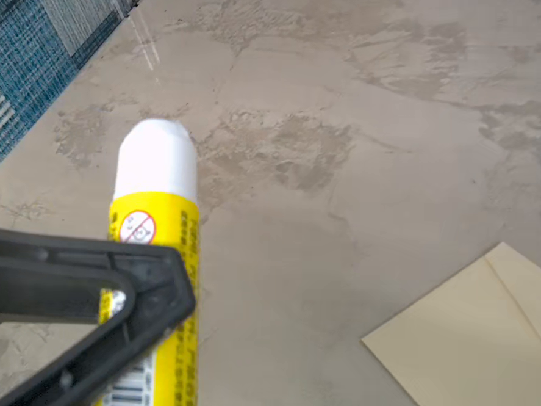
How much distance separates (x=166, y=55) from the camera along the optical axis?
0.560 metres

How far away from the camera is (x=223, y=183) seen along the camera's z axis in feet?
1.321

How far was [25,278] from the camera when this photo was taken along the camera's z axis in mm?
80

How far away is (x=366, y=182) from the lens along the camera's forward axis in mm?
376

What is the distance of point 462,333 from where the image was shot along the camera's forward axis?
0.297 metres

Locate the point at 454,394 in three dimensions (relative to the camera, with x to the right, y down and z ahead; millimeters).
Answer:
(98, 103, 277)

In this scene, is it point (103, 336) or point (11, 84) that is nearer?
point (103, 336)

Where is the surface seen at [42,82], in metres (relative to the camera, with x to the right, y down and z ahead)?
(-0.370, -0.190, 0.610)

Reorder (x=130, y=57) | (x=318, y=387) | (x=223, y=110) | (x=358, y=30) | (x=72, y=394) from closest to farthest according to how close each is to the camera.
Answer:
(x=72, y=394) < (x=318, y=387) < (x=223, y=110) < (x=358, y=30) < (x=130, y=57)

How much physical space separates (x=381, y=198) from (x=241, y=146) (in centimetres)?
13.7

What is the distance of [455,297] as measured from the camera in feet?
1.021

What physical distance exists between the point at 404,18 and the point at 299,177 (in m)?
0.218

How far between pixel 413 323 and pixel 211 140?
244 mm

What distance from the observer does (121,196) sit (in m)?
0.103

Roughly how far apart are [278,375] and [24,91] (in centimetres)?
56.1

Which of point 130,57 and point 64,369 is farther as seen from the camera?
point 130,57

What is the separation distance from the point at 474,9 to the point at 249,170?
10.30 inches

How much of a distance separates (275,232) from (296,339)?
86mm

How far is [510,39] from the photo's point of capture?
44.5 cm

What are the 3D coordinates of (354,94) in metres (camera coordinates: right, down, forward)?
(0.072, -0.096, 0.441)

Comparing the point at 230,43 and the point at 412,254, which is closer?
the point at 412,254

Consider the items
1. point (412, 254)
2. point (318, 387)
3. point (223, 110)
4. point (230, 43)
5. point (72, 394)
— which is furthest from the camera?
point (230, 43)

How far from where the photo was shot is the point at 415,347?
29.4cm
